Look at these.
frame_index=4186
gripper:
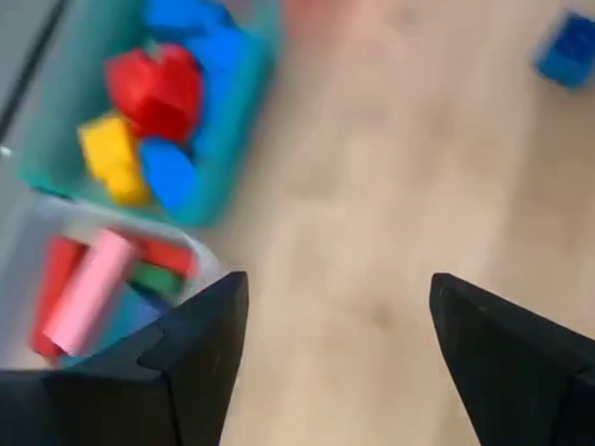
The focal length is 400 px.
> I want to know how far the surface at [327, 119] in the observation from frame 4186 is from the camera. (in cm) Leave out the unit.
28.7
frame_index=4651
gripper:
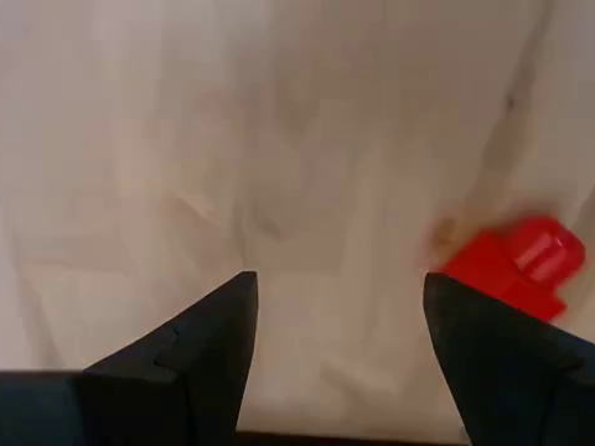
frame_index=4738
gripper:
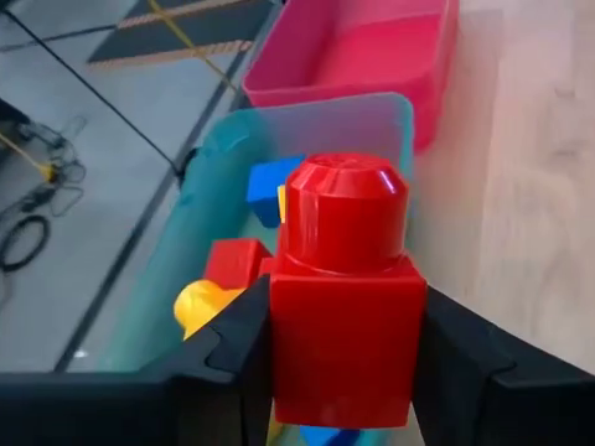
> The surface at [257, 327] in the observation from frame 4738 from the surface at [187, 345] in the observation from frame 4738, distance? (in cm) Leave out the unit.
1.3
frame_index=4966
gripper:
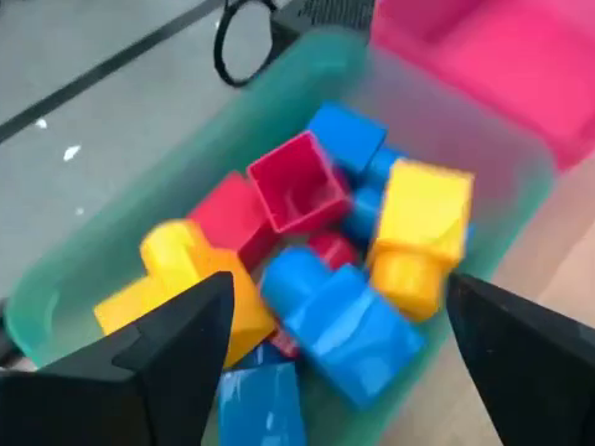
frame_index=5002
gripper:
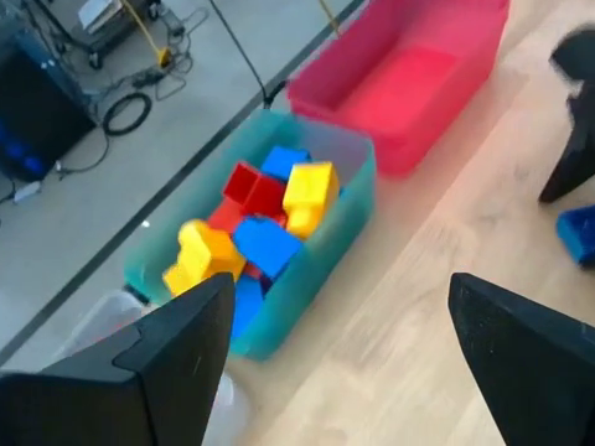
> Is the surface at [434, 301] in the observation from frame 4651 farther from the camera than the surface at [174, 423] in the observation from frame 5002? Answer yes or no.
yes
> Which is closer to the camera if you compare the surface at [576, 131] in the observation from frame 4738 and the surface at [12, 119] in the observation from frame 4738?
surface at [576, 131] in the observation from frame 4738
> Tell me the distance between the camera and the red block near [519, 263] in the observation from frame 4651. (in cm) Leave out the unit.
14.5
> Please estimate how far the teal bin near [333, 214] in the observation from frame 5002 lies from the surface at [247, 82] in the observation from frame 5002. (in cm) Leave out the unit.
180.1
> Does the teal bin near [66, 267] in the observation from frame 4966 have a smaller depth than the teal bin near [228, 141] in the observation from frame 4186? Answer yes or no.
yes
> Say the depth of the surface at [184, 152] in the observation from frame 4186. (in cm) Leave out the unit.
27.1
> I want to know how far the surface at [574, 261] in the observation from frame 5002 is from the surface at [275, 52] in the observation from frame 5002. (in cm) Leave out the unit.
195.9
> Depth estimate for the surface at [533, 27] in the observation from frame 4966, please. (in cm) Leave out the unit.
28.1
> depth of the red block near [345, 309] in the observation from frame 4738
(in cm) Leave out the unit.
8.2
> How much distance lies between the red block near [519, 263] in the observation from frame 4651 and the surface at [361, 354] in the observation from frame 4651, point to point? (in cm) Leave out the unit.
9.6
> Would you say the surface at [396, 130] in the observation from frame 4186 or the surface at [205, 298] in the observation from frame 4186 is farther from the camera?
surface at [396, 130] in the observation from frame 4186
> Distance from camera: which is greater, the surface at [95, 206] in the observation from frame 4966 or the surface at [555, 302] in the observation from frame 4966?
surface at [95, 206] in the observation from frame 4966
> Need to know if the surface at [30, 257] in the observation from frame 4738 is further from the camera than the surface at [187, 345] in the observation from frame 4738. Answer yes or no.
yes
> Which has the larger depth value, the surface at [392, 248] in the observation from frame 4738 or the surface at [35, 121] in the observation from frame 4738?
surface at [35, 121] in the observation from frame 4738
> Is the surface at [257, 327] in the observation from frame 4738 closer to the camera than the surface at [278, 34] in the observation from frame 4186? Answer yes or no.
yes
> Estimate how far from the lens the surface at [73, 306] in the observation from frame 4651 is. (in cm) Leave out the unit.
19.3
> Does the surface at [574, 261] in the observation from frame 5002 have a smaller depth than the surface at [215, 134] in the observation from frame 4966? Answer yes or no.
no
